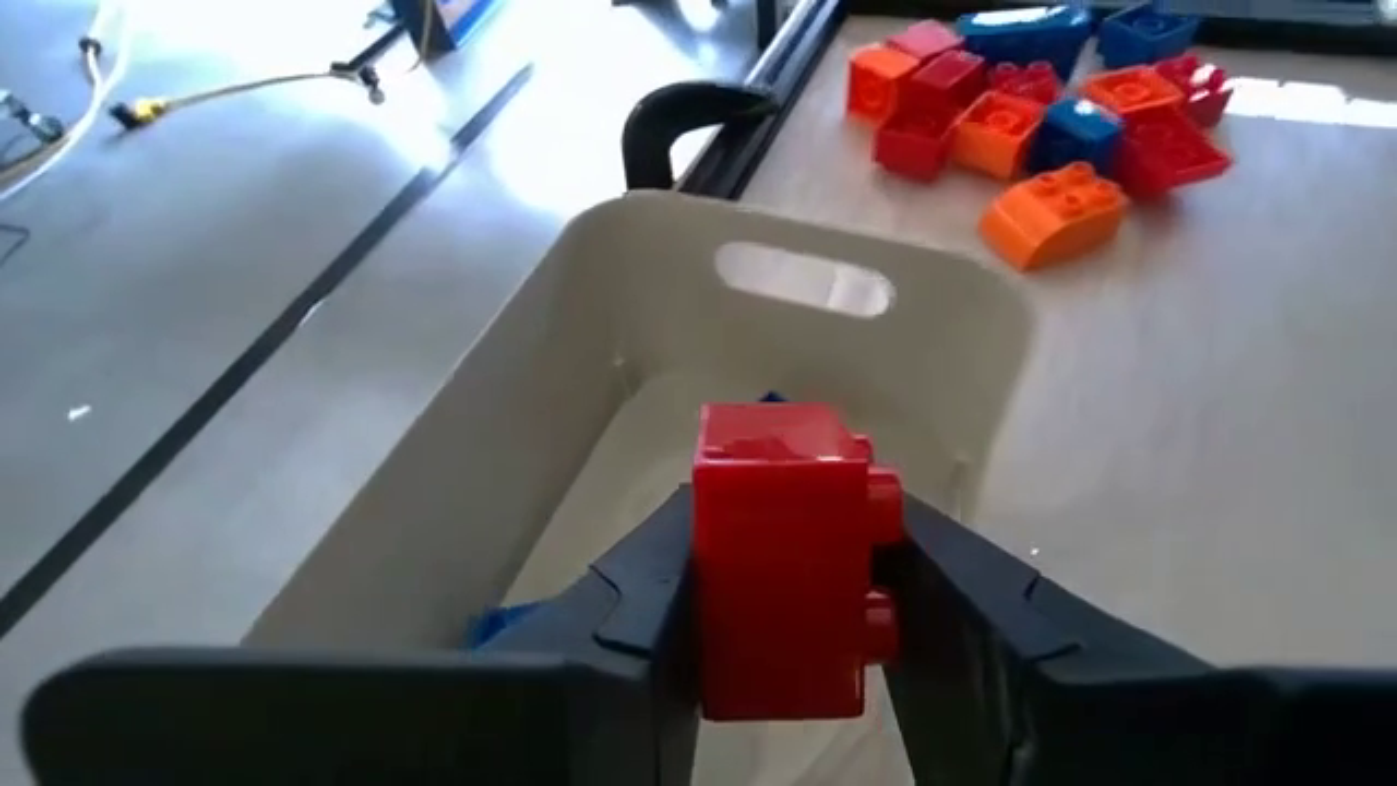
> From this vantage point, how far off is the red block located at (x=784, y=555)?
~8.1cm
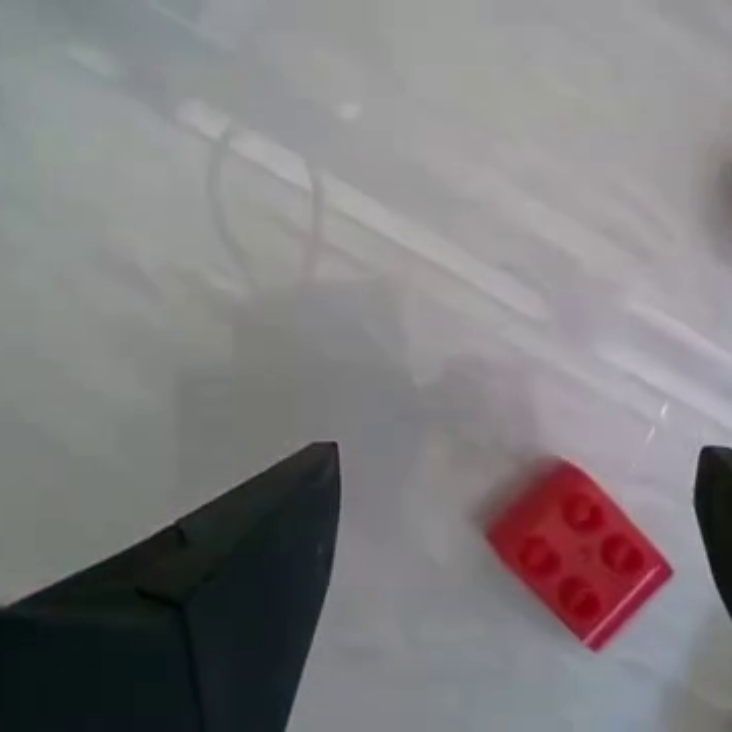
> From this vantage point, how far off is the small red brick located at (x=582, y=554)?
~17.8cm
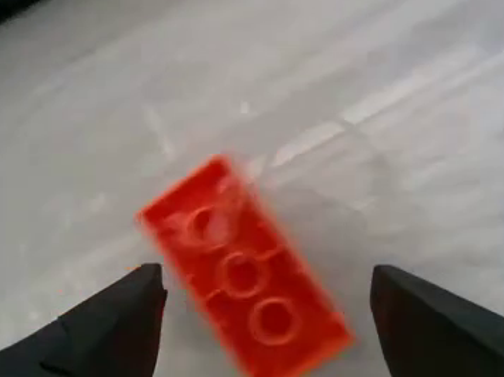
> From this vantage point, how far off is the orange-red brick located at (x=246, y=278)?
~12.9cm
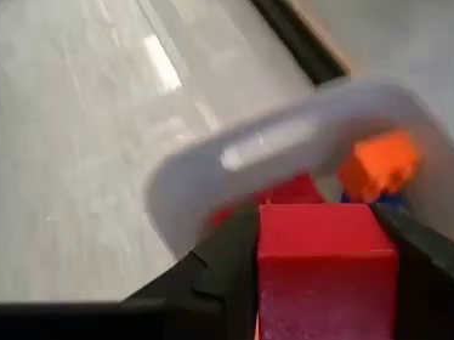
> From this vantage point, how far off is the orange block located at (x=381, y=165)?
~20.0cm
